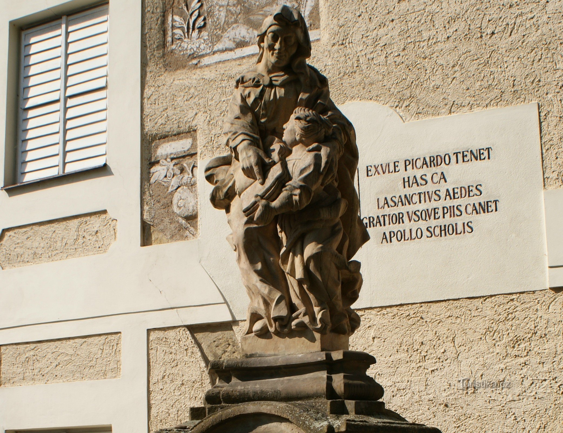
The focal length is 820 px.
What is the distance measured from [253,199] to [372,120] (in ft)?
8.91

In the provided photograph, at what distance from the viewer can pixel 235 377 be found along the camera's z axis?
3.66 m

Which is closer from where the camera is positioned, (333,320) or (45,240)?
(333,320)

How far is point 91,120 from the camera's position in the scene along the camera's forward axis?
7.50 meters

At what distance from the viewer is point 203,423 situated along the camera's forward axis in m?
3.39

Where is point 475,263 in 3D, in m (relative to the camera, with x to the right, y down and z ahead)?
(1.31, 0.32, 5.55)

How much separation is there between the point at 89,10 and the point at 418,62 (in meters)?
3.39

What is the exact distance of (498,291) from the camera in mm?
5422

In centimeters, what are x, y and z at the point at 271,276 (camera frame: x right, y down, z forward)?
(-5, 27, 372)

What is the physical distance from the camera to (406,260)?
578 cm

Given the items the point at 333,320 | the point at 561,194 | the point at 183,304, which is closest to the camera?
the point at 333,320

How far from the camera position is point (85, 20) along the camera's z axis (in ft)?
25.6

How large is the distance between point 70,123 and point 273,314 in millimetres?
4619

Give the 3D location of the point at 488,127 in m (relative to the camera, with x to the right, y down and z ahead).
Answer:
(1.46, -0.62, 5.76)

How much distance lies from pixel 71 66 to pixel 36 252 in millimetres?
1802

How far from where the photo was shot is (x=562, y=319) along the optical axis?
5207mm

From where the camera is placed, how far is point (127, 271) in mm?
6809

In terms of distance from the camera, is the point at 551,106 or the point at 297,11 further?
the point at 551,106

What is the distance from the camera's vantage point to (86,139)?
24.6 ft

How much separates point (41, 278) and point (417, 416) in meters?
3.55

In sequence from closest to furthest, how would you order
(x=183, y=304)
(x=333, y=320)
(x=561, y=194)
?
1. (x=333, y=320)
2. (x=561, y=194)
3. (x=183, y=304)

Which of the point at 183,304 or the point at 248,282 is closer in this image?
the point at 248,282

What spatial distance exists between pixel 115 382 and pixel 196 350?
775mm
